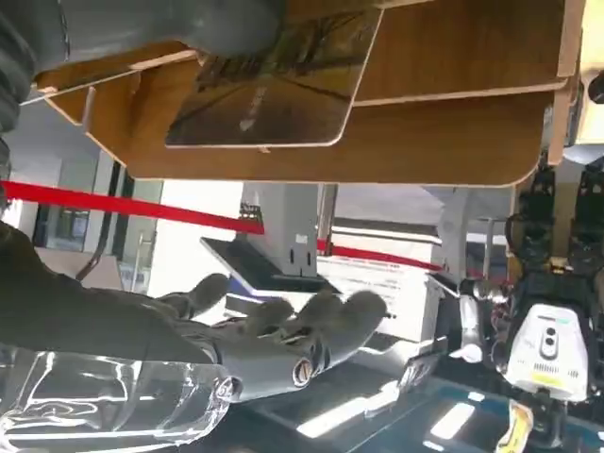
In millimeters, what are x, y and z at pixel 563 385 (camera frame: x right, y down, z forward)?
(1040, 634, 1663)

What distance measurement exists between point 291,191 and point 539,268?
3.917 feet

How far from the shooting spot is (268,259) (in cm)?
134.1

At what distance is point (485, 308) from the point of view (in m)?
1.933

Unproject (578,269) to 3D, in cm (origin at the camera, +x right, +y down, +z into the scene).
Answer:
(114.7, 17.9, 174.3)

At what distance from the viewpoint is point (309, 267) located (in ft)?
4.573

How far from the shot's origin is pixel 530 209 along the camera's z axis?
6.089 ft

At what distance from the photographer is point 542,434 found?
5.874 feet

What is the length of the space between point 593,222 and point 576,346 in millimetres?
515

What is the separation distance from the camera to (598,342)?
169.8 centimetres

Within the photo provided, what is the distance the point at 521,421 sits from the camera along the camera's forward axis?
1.688 metres

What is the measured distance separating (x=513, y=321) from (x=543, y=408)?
377 millimetres

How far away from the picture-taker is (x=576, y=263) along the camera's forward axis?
175.4 centimetres

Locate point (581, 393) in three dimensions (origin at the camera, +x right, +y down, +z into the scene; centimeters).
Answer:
(109.0, 65.2, 163.5)

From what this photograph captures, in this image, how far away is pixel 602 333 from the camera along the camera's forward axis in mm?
1704
